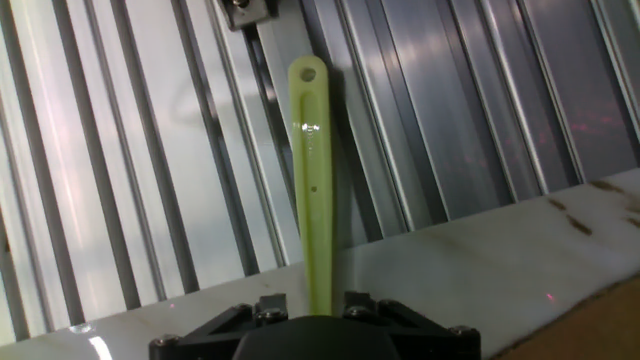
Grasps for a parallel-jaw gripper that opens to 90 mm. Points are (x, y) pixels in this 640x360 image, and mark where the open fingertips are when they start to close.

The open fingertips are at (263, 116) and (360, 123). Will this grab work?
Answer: Yes

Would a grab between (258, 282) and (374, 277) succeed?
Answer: No

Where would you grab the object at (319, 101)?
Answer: [[279, 188], [354, 184]]

